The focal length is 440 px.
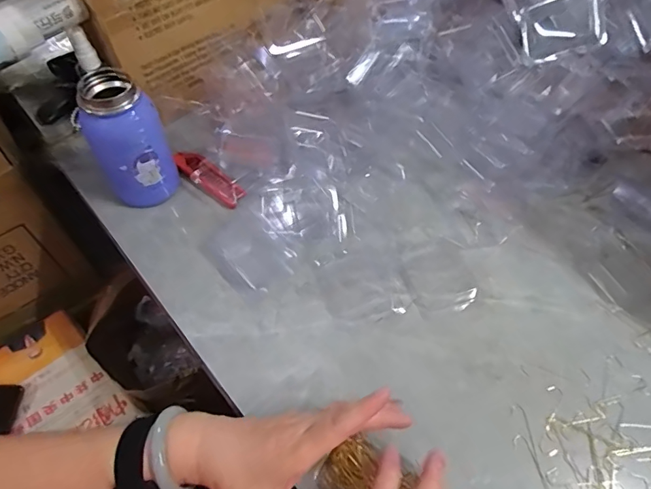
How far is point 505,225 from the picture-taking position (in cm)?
50.8

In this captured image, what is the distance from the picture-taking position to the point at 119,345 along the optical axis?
0.781 m

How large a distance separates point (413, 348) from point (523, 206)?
0.230 meters

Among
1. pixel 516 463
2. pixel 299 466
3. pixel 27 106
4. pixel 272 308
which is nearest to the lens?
pixel 299 466

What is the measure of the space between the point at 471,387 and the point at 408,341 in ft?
0.228

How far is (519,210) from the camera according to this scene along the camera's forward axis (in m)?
0.518

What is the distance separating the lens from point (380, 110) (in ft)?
1.820

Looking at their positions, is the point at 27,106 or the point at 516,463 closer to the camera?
the point at 516,463

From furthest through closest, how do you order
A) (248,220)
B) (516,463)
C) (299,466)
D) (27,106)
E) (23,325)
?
(23,325) > (27,106) > (248,220) > (516,463) > (299,466)

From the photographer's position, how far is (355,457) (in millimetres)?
352

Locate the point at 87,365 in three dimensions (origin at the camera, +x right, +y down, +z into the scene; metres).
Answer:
(-0.382, 0.193, 0.701)

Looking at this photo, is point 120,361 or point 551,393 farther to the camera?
point 120,361

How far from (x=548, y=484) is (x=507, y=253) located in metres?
0.229

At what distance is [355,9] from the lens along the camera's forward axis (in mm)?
557

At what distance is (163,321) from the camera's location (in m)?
0.804

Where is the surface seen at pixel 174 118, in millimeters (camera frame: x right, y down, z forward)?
(-205, -172, 596)

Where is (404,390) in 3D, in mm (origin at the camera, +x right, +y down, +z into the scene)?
(73, 134, 402)

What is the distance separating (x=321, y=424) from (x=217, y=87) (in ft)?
1.585

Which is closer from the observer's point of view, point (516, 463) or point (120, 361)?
point (516, 463)

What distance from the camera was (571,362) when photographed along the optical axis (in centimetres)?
42.2

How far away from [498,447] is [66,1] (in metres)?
0.608

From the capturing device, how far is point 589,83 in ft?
1.851

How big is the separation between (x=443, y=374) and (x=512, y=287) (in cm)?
12.8
